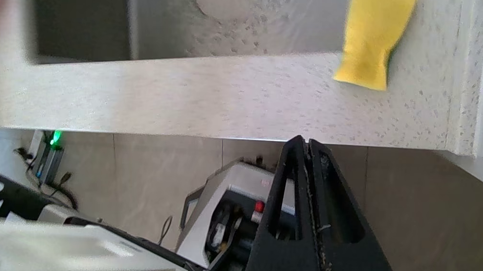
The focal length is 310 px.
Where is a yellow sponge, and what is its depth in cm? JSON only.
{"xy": [381, 7], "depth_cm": 30.7}
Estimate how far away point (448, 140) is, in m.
0.30
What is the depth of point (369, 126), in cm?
33.5
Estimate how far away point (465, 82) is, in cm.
28.6
